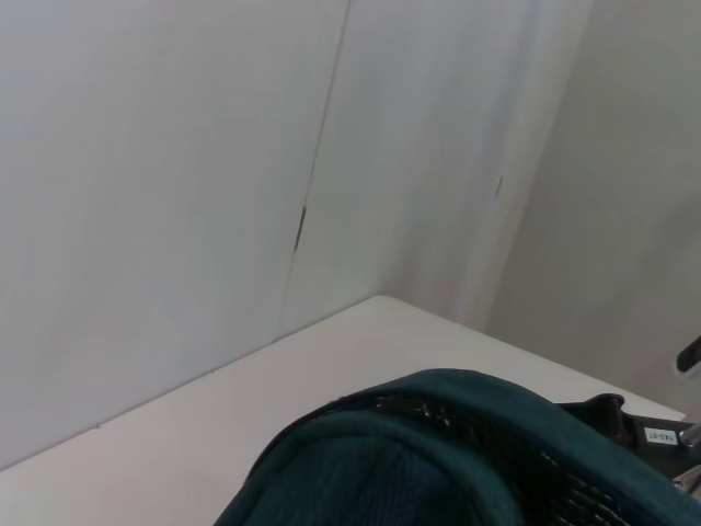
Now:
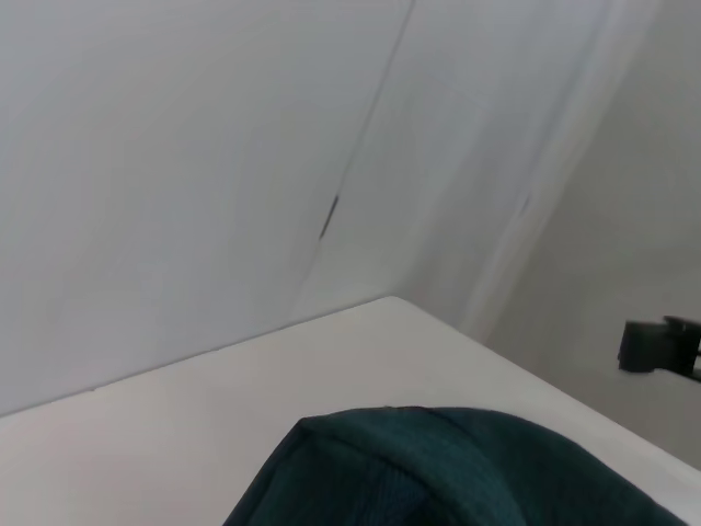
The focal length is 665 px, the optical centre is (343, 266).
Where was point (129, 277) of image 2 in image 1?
[114, 317]
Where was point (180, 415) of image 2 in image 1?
[183, 438]
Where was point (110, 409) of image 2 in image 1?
[116, 442]
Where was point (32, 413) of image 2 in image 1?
[43, 457]
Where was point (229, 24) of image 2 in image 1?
[167, 70]
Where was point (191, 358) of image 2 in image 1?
[187, 384]
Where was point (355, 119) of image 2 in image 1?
[307, 135]
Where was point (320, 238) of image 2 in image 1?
[294, 251]
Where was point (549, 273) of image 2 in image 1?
[535, 248]
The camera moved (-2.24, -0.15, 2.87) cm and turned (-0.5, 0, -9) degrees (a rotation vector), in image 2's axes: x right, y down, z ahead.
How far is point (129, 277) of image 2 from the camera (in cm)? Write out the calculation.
Same point in image 1: (114, 317)
Lens distortion: small
Without the rotation = (114, 317) rotated by (0.5, 0, 9) degrees = (109, 275)
Disparity in x = 109 - 129 = -20 px
Pixels from centre = 109 - 343 = -234 px
Depth = (focal length × move right - pixels from centre × move ahead) / disparity = (665 × (-2.24) - (-234) × 2.87) / (-20) = (-1489.6 - (-671.58)) / (-20) = -818.02 / (-20) = 40.9 cm
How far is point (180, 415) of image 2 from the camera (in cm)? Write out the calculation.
Same point in image 1: (183, 438)
Lens distortion: small
Without the rotation = (183, 438) rotated by (0.5, 0, 9) degrees = (159, 405)
Disparity in x = 159 - 180 = -21 px
Pixels from centre = 159 - 343 = -184 px
Depth = (focal length × move right - pixels from centre × move ahead) / disparity = (665 × (-2.24) - (-184) × 2.87) / (-21) = (-1489.6 - (-528.08)) / (-21) = -961.52 / (-21) = 45.8 cm
